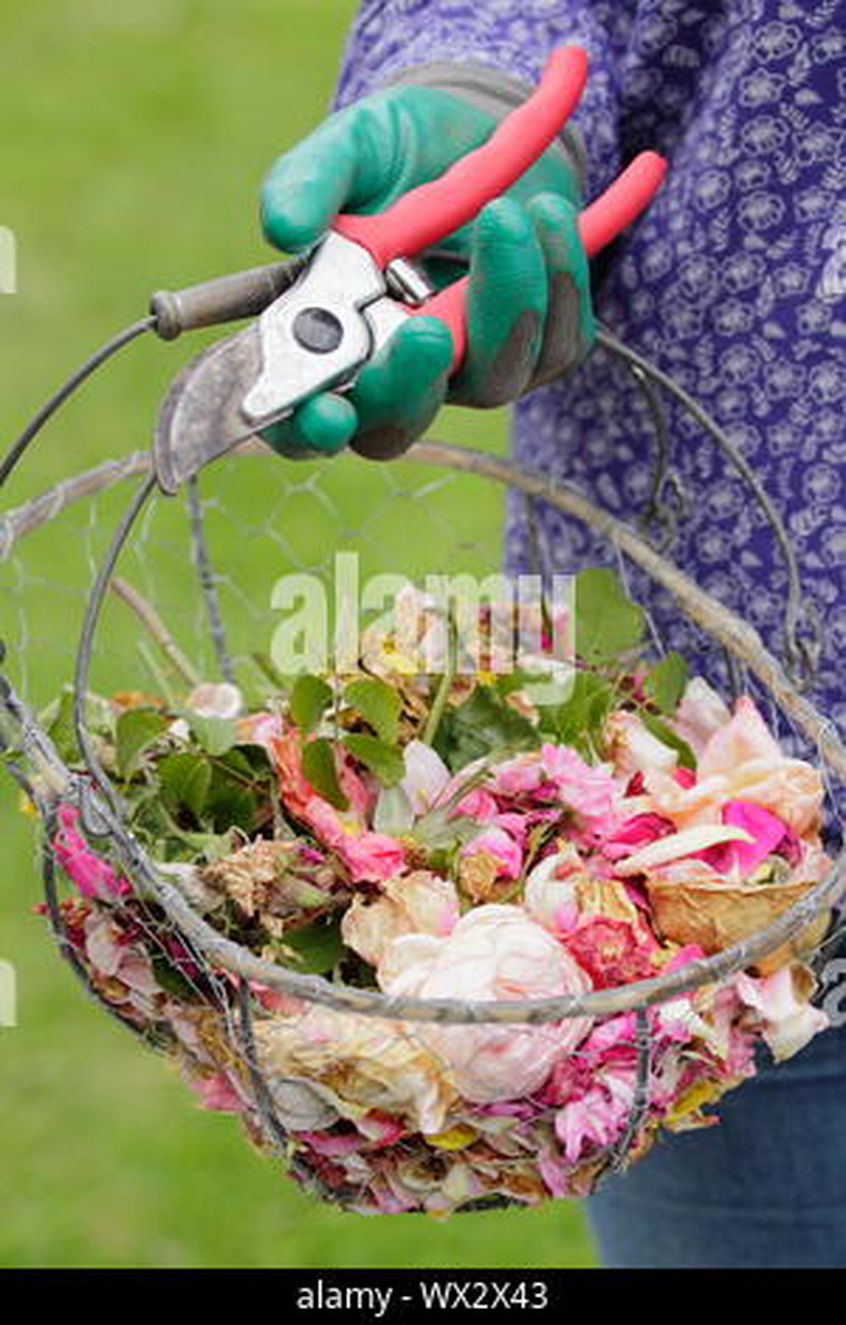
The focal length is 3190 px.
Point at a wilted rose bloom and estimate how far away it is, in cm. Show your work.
Location: (486, 976)
Endpoints: (452, 931), (542, 1081)
Apparent span = √((542 − 452)² + (1081 − 931)²) = 175 px
Real span ≈ 5.6 cm
Depth = focal length × real span / apparent span = 3190 × 5.6 / 175 = 102.1 cm
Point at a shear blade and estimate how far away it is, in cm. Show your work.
Location: (207, 410)
Endpoints: (162, 489), (255, 325)
Apparent span = √((255 − 162)² + (489 − 325)²) = 189 px
Real span ≈ 6.3 cm
Depth = focal length × real span / apparent span = 3190 × 6.3 / 189 = 106.3 cm
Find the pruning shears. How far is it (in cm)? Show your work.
Location: (362, 288)
Endpoints: (159, 424), (655, 153)
Apparent span = √((655 − 159)² + (424 − 153)²) = 565 px
Real span ≈ 19.4 cm
Depth = focal length × real span / apparent span = 3190 × 19.4 / 565 = 109.5 cm
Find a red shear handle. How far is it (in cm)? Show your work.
Location: (475, 170)
Endpoints: (373, 257), (585, 77)
Apparent span = √((585 − 373)² + (257 − 77)²) = 278 px
Real span ≈ 10.0 cm
Depth = focal length × real span / apparent span = 3190 × 10.0 / 278 = 114.7 cm
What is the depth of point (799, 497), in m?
1.189
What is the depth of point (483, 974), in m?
1.019
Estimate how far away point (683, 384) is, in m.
1.224
